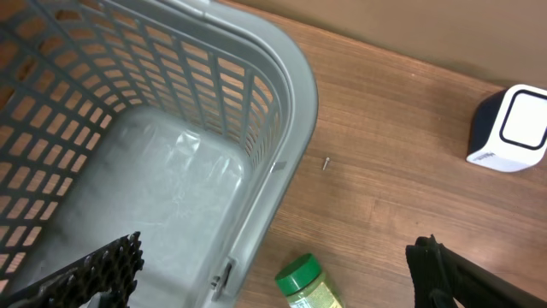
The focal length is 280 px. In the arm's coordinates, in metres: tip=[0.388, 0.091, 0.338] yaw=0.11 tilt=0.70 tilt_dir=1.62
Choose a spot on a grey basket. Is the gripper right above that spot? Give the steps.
Grey basket: pixel (105, 59)
Spot straight below the gripper: (265, 241)
Error right in the picture: about -0.191 m
Error up in the picture: about 0.198 m
Picture right, in the arm's axes = (cos(yaw), sin(yaw)) = (cos(0.11), sin(0.11)) = (0.994, 0.110)
Picture up, in the arm's axes = (-sin(yaw), cos(yaw)) = (-0.110, 0.994)
Move = error right * picture right + error up * picture up = -0.191 * (0.994, 0.110) + 0.198 * (-0.110, 0.994) = (-0.212, 0.176) m
Target = tip + move = (0.388, 0.091) + (-0.212, 0.176) = (0.176, 0.267) m
Length of the move = sqrt((-0.212)^2 + 0.176^2) = 0.276 m
Lined up (within 0.02 m)? 0.276 >= 0.02, so no
